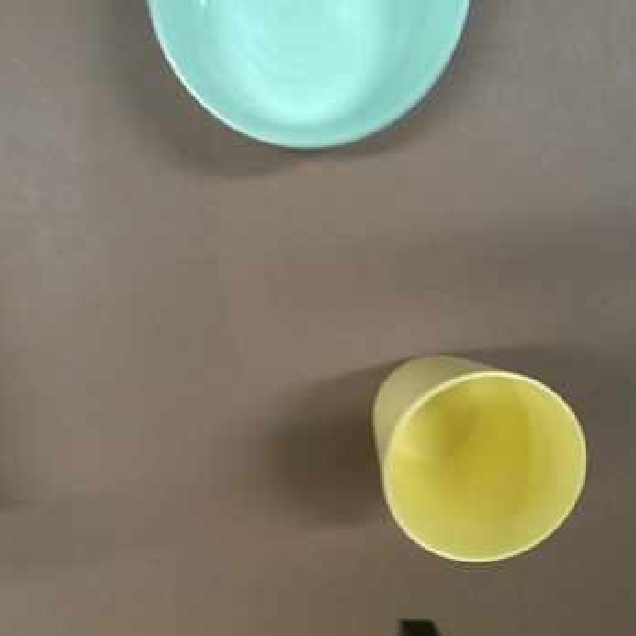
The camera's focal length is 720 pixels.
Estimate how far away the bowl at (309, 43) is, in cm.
27.7
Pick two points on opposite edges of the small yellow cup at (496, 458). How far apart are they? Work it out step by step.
True size ≈ 7.5 cm
Edge pixels: (379, 458), (585, 458)
Size in the image = 585 - 379 = 206 px
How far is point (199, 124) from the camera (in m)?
0.32
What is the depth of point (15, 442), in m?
0.35
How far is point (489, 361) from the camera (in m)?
0.34
